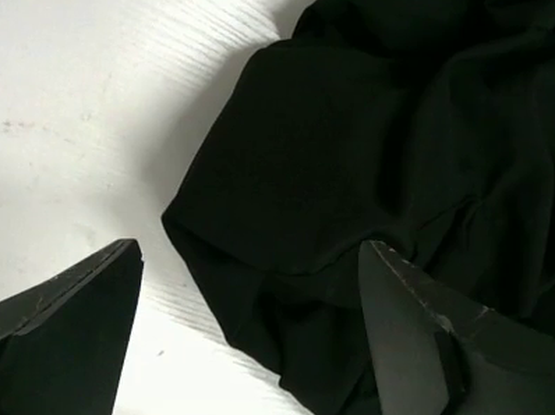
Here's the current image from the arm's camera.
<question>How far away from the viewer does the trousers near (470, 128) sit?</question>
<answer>0.293 meters</answer>
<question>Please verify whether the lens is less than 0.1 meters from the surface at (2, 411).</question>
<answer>yes</answer>
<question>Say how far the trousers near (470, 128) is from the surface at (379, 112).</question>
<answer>0.057 meters</answer>
